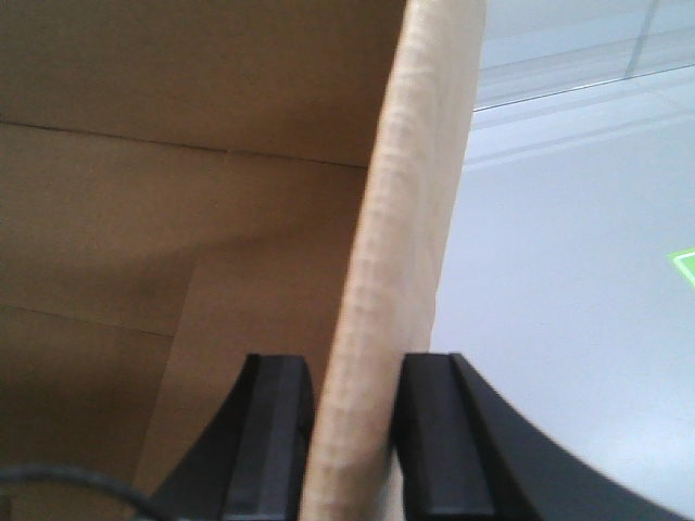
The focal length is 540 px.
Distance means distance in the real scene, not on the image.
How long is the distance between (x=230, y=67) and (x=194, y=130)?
7.4 centimetres

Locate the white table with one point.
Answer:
(564, 304)

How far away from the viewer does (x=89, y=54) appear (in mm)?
280

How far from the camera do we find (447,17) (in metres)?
0.114

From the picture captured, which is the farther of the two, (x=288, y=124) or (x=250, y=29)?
(x=288, y=124)

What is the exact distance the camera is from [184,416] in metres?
0.318

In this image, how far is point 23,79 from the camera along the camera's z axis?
311mm

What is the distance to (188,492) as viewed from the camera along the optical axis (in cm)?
7.3

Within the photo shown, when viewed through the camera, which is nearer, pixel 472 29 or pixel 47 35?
pixel 472 29

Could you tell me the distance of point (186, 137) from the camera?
34.2 centimetres

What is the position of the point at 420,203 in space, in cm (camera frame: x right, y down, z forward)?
(1.5, -0.8, 10.7)

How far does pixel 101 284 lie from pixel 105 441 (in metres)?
0.097

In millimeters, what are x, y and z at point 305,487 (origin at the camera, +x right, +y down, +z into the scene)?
(-6, 37, 80)

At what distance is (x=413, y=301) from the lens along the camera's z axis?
0.392 ft

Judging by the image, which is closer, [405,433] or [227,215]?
[405,433]

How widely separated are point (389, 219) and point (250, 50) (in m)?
0.190

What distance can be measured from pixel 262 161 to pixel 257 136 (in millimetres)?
24

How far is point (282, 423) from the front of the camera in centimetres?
8.7
